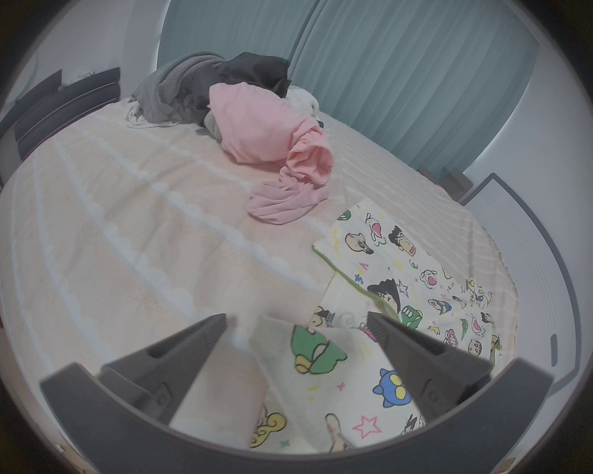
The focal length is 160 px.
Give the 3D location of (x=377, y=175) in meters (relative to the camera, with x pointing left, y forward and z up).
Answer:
(-0.252, 0.442, 0.190)

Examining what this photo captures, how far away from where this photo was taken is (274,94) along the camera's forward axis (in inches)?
7.04

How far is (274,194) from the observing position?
0.555ft

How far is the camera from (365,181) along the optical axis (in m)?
0.364

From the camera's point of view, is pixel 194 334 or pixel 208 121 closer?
pixel 194 334

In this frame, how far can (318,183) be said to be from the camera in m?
0.228

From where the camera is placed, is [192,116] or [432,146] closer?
[192,116]

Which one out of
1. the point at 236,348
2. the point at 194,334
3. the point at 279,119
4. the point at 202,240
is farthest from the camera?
the point at 279,119

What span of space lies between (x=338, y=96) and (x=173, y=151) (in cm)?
129.2

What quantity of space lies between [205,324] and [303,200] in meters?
0.165

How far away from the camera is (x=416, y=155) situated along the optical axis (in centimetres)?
108.1

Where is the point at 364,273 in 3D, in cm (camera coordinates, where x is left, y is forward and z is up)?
(-7.7, 16.9, -4.1)

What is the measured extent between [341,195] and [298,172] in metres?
0.091

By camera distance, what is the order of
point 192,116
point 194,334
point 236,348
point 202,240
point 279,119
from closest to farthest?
point 194,334, point 236,348, point 202,240, point 279,119, point 192,116

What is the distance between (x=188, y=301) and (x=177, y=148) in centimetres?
24.1

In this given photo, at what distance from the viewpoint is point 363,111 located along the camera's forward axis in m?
0.971

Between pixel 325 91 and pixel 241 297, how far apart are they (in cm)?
143.1

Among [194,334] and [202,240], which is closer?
[194,334]

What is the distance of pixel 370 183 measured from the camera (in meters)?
0.372

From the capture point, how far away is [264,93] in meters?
0.173

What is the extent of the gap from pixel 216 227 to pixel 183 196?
0.060m

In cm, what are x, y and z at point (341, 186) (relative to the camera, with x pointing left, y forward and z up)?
(-8.4, 28.0, 9.3)

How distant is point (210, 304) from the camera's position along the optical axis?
0.110 meters
